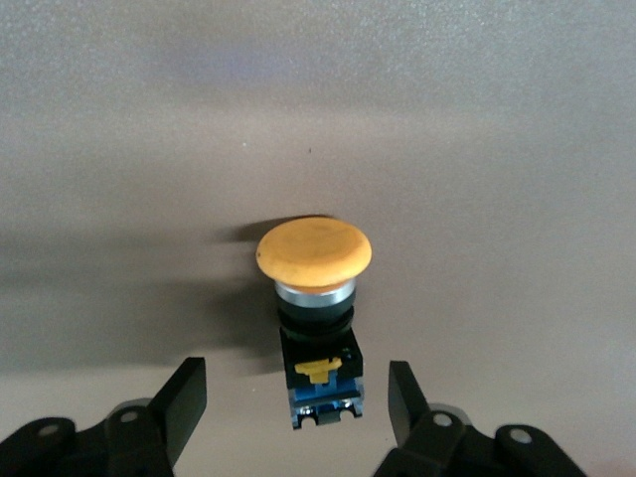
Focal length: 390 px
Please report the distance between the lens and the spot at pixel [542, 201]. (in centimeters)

~16.0cm.

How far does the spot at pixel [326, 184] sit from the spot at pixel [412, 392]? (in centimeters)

~7.8cm.

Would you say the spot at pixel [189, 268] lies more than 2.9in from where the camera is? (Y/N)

Y.

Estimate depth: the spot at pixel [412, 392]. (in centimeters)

~12.9cm.

